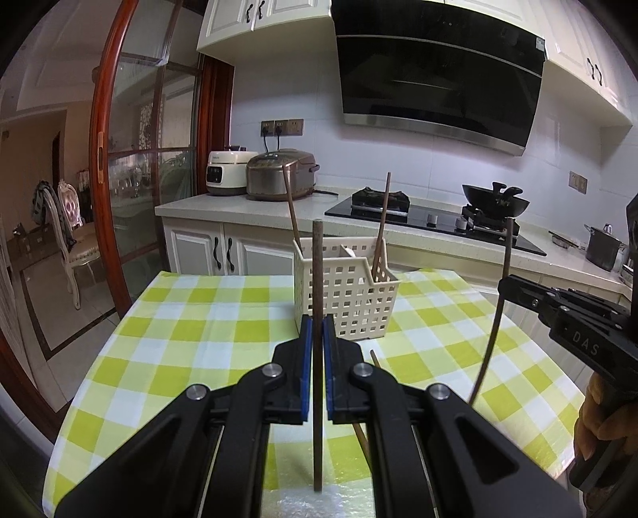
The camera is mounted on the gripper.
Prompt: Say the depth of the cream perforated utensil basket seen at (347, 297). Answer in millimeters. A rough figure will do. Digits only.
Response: 334

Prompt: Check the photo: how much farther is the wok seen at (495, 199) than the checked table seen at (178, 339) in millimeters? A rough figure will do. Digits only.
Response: 342

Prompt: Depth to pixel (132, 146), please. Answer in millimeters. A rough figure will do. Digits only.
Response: 823

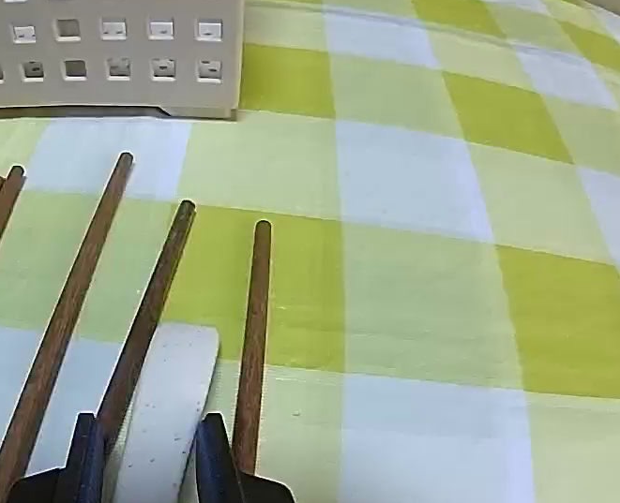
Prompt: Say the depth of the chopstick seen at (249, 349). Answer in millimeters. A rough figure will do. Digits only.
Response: 157

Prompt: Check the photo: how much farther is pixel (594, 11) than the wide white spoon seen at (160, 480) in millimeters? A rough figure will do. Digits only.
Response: 290

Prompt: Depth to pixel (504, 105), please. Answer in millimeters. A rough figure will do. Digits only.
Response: 267

